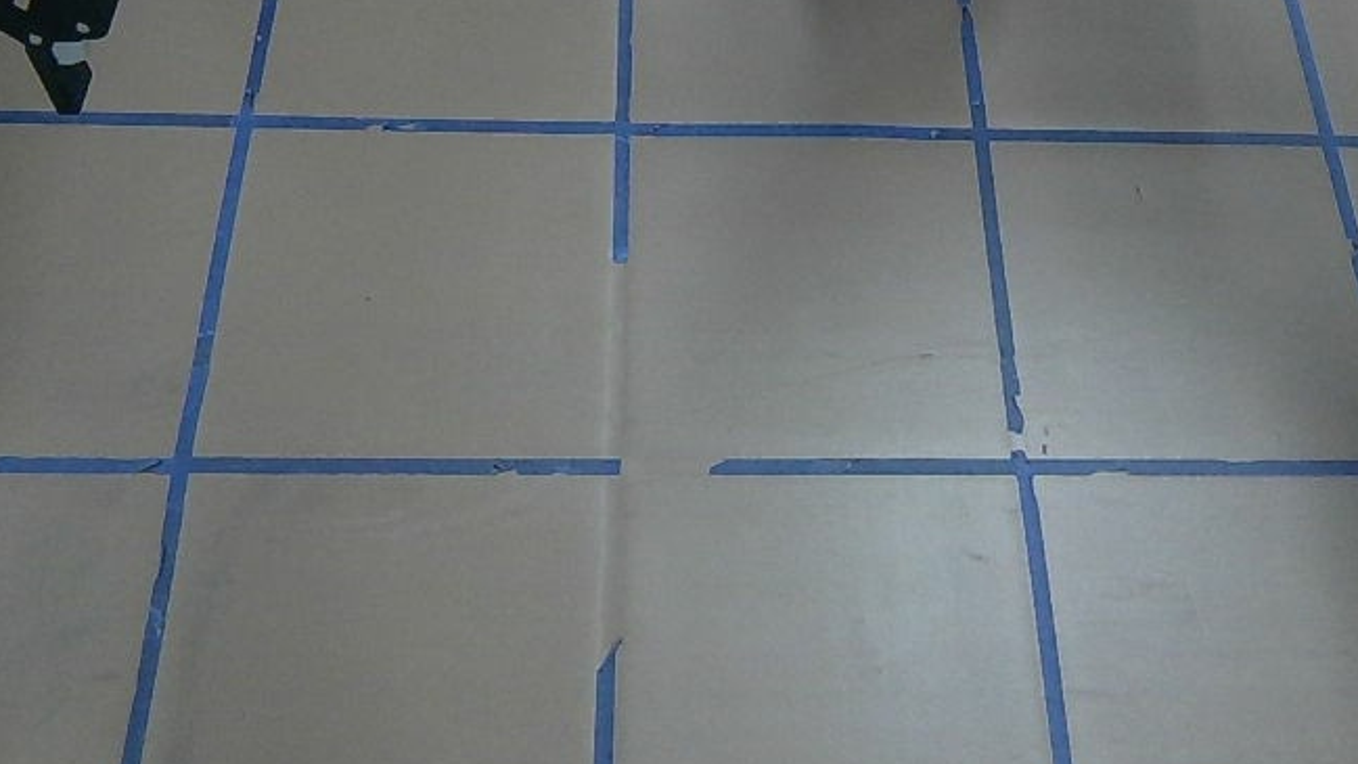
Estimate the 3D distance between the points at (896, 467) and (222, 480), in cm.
39.0
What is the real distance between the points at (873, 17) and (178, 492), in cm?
55.0
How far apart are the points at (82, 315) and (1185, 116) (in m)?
0.724
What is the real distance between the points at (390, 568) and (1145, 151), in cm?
55.5
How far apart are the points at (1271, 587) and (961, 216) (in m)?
0.291
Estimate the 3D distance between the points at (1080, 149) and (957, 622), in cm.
34.0
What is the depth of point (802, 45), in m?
1.010
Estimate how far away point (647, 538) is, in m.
0.831
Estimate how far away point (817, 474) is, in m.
0.858
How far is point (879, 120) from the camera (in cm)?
98.4
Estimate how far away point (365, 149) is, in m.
0.952
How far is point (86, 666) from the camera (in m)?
0.783
